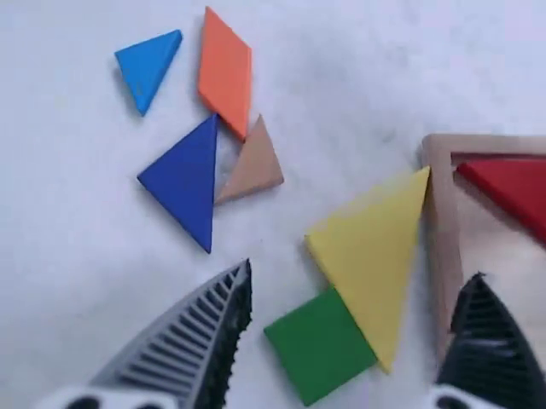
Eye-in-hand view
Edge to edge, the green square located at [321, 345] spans 3.6 cm.
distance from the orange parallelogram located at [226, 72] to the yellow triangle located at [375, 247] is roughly 10.9 cm
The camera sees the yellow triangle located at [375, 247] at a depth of 17.7 cm.
